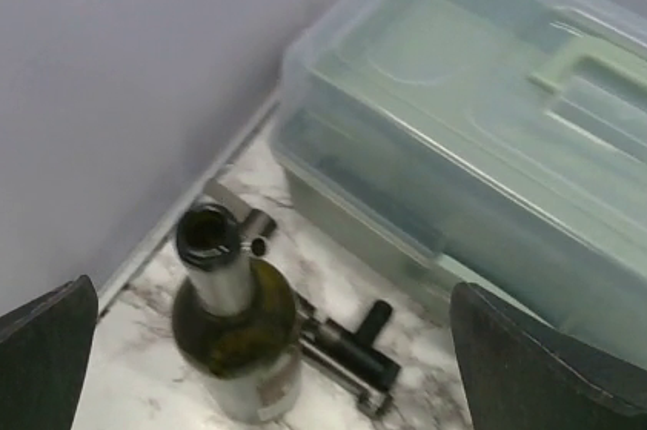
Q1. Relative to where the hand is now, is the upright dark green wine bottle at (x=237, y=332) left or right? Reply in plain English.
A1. My answer: left.

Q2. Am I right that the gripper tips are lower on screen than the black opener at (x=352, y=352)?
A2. No.

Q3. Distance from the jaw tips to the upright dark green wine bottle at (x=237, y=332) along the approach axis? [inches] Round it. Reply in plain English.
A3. Around 3 inches to go.

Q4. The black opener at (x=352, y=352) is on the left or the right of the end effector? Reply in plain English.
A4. Right, no doubt.

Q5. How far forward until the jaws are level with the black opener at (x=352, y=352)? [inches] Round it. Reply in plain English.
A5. Looks like 6 inches.

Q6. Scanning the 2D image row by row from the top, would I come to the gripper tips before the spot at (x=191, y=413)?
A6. Yes.

